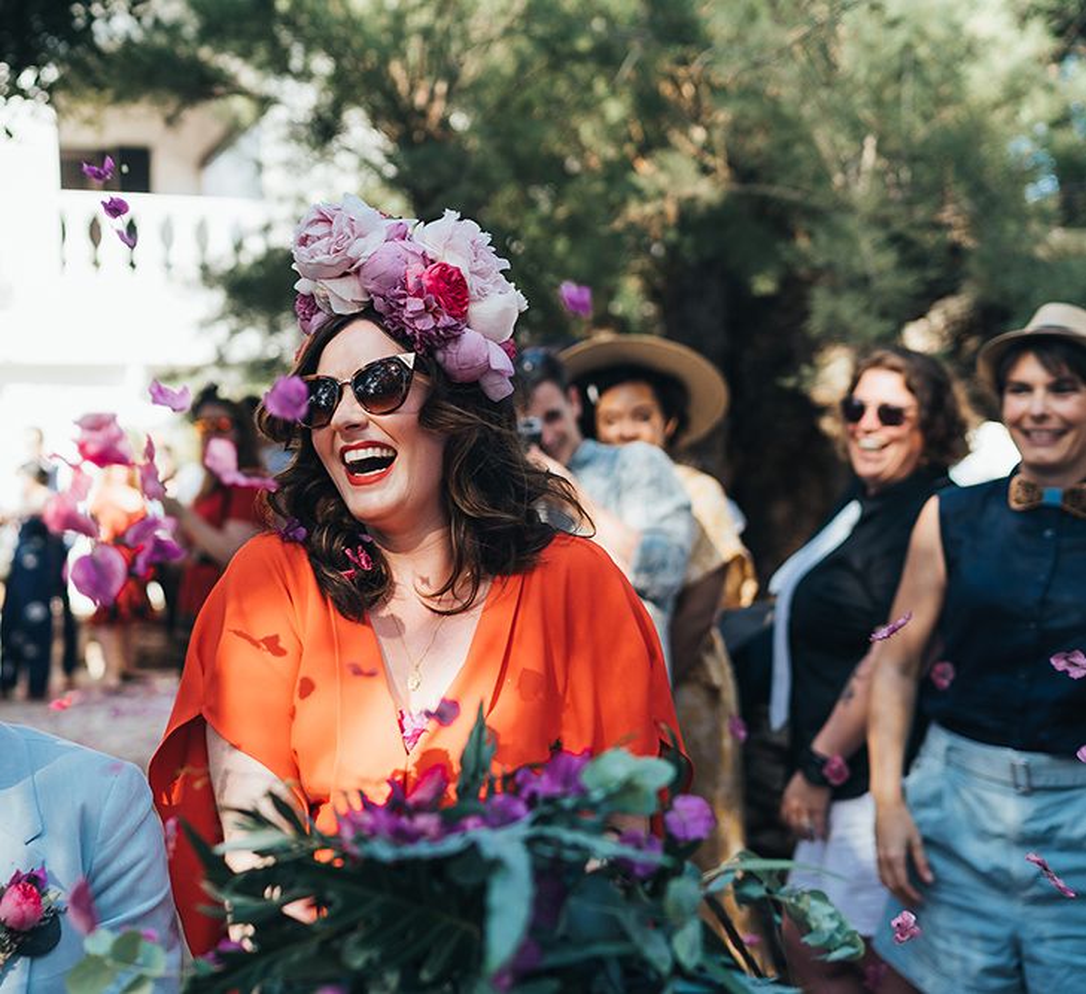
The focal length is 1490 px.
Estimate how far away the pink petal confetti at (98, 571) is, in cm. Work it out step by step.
Edge pixels: (119, 550), (81, 595)
Physical span ≈ 7.3 cm
Span in pixels = √((119 − 81)² + (595 − 550)²) = 59 px
Distance from the camera = focal length × physical span / span in pixels = 1490 × 7.3 / 59 = 184.4 cm
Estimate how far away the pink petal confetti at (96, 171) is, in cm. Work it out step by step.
Edge pixels: (81, 169), (115, 169)
Physical span ≈ 5.4 cm
Span in pixels = 115 − 81 = 34 px
Distance from the camera = focal length × physical span / span in pixels = 1490 × 5.4 / 34 = 236.6 cm
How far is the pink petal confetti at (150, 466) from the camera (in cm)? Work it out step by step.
Edge pixels: (146, 436), (162, 499)
Physical span ≈ 8.3 cm
Span in pixels = √((162 − 146)² + (499 − 436)²) = 65 px
Distance from the camera = focal length × physical span / span in pixels = 1490 × 8.3 / 65 = 190.3 cm
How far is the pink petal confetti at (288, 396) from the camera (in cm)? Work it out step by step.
Edge pixels: (290, 375), (290, 423)
Physical span ≈ 6.4 cm
Span in pixels = 423 − 375 = 48 px
Distance from the camera = focal length × physical span / span in pixels = 1490 × 6.4 / 48 = 198.7 cm
